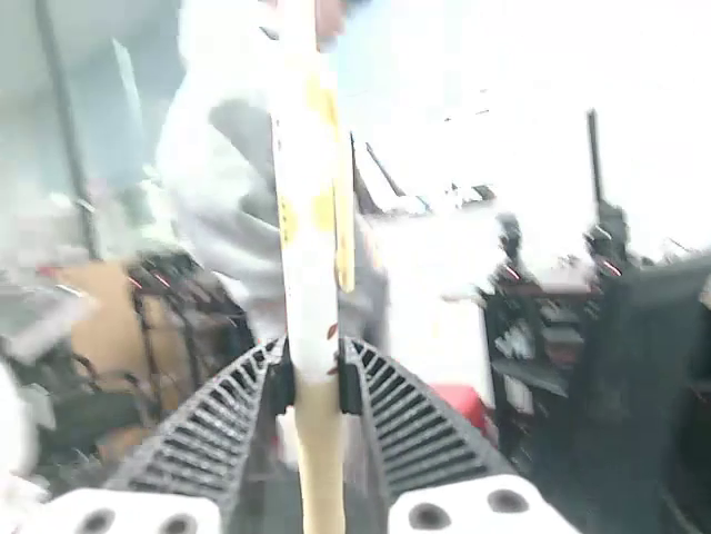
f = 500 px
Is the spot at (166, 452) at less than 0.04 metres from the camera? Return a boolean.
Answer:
false
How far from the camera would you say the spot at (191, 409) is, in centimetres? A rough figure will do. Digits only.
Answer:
10
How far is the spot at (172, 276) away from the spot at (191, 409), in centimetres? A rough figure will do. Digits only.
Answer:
244
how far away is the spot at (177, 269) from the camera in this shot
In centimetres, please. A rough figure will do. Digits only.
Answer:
240
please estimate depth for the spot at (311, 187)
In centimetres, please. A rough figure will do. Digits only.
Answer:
11
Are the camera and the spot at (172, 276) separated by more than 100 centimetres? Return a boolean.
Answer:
true
